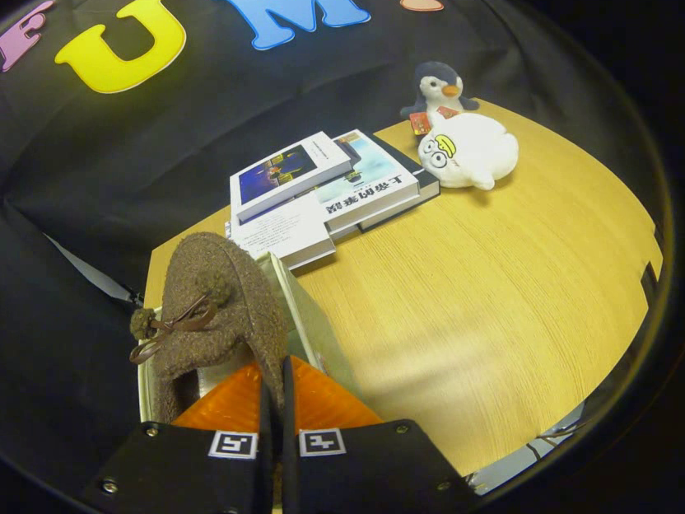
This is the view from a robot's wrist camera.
### How far does the camera sit from the surface at column 507, row 247 in centimetres? A rough figure will do. Digits only.
36

### For this image, determine the depth of the surface at column 367, row 179. Measure in centimetres. A rough figure will do. Digits only.
43

### How far is the surface at column 222, row 172 beyond the surface at column 377, row 291 as seen from the camera in centimetres? A rough figure will do. Digits only.
25

### Tell me the distance from the viewpoint to the surface at column 328, row 144. Measure in centimetres. A rough figure will do. Digits only.
48

### Need to know if the surface at column 67, row 267 is further from the camera than the surface at column 440, row 84.
Yes

